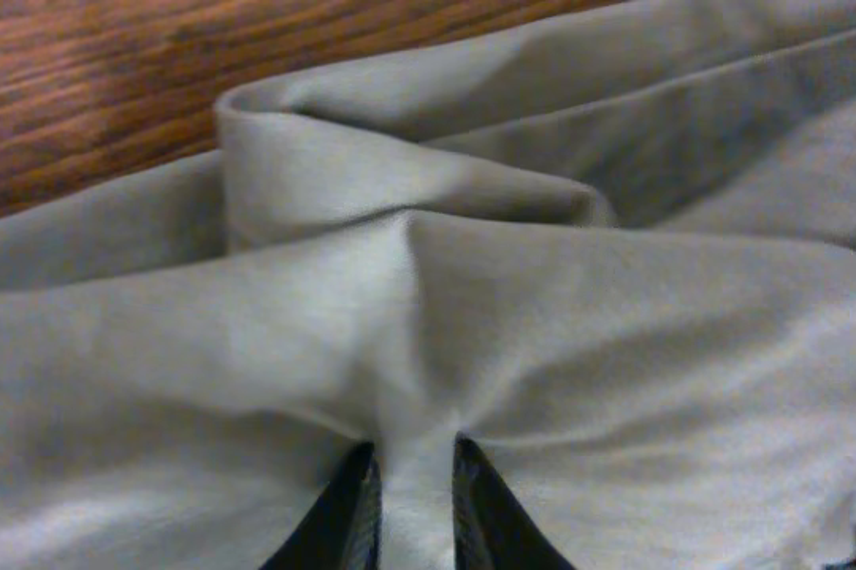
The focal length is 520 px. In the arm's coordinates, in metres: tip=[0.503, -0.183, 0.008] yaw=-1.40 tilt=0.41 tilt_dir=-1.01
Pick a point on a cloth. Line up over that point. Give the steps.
Cloth: pixel (542, 238)
Going straight down, the gripper lands at: (398, 438)
Error right in the image ≈ 0.034 m
Error up in the image ≈ 0.038 m
Image right, in the arm's axes = (cos(yaw), sin(yaw)) = (cos(-1.40), sin(-1.40)) = (0.170, -0.985)
Image up, in the arm's axes = (-sin(yaw), cos(yaw)) = (0.985, 0.170)
Move = error right × image right + error up × image up = 0.034 × (0.170, -0.985) + 0.038 × (0.985, 0.170) = (0.043, -0.027) m
New position = tip + move = (0.503, -0.183) + (0.043, -0.027) = (0.546, -0.210) m
Length of the move = √(0.043² + (-0.027)²) = 0.051 m
Lined up to begin with (within 0.02 m)? 0.051 ≥ 0.02, so no
